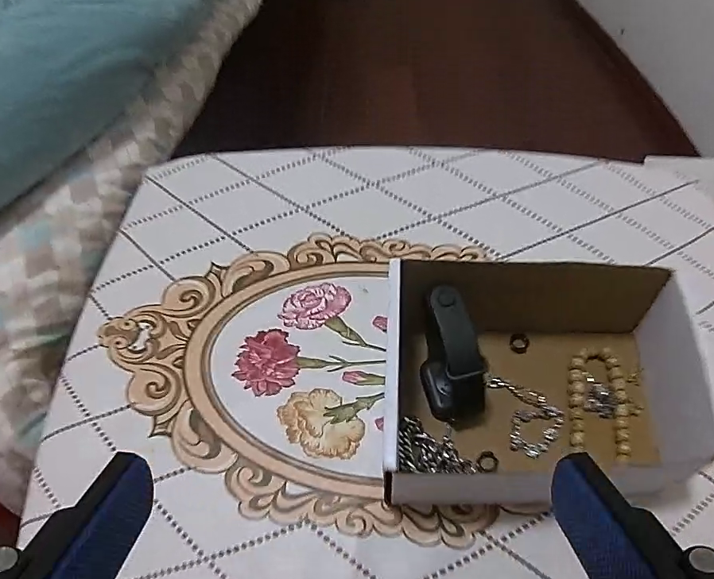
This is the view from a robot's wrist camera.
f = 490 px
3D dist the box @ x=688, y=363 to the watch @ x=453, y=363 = 14 centimetres
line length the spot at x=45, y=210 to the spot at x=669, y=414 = 53 centimetres
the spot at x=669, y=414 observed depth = 25 centimetres
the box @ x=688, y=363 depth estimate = 23 centimetres
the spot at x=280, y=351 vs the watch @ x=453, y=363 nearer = the watch @ x=453, y=363
